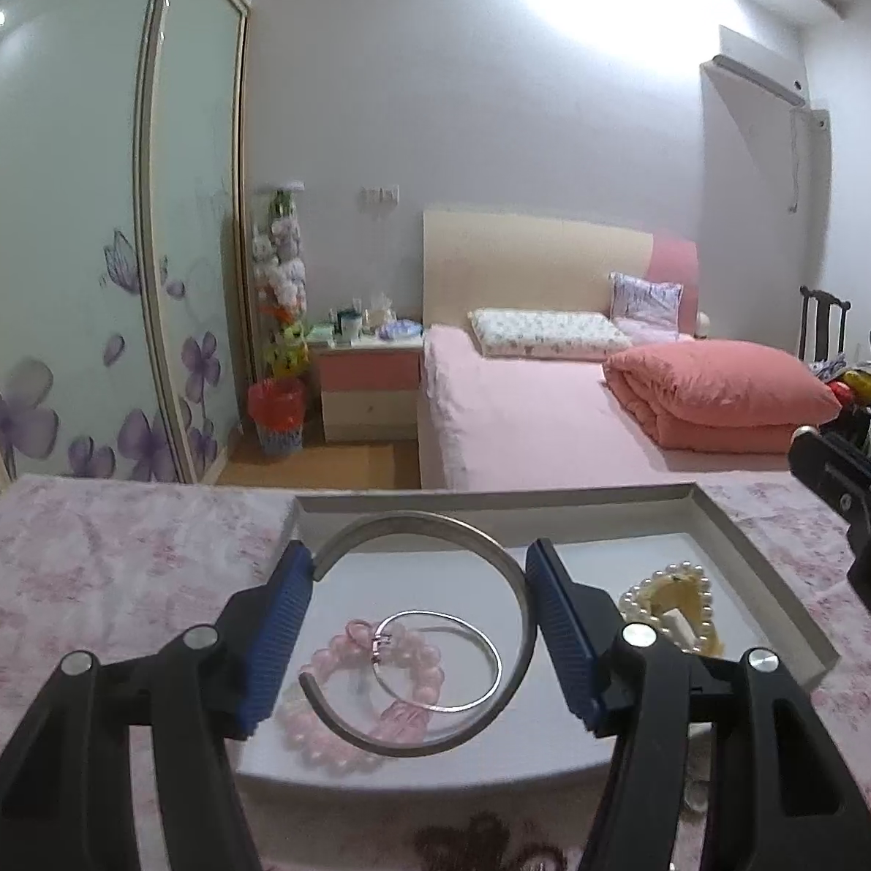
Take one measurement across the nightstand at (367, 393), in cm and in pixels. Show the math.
Physical size ≈ 47.0 cm
Opposite edges: (367, 336), (367, 441)
Size in pixels = 441 - 336 = 105 px
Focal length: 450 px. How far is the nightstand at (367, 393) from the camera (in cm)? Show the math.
Depth = focal length · physical size / size in pixels = 450 · 47.0 / 105 = 201.4 cm
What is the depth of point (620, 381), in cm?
139.8
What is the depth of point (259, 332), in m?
2.022
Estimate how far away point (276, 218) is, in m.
1.738
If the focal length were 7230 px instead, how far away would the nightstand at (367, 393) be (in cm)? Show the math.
Depth = focal length · physical size / size in pixels = 7230 · 47.0 / 105 = 3236.3 cm
